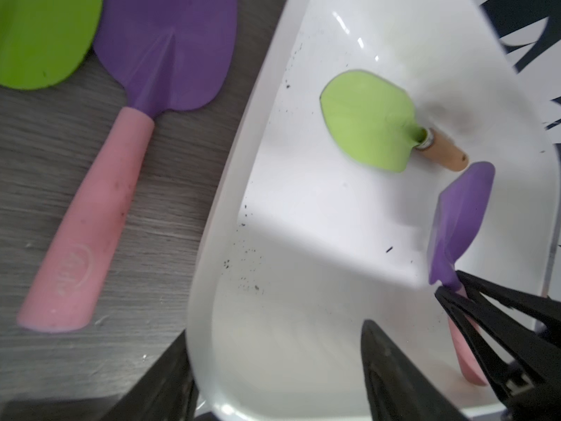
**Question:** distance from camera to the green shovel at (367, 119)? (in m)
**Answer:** About 0.201 m.

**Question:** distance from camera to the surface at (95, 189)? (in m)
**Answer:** About 0.110 m.

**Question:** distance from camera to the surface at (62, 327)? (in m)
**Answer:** About 0.098 m.

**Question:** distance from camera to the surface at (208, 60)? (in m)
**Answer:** About 0.140 m.

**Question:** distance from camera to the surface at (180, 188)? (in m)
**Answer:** About 0.149 m.

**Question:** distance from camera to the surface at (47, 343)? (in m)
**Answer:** About 0.128 m.

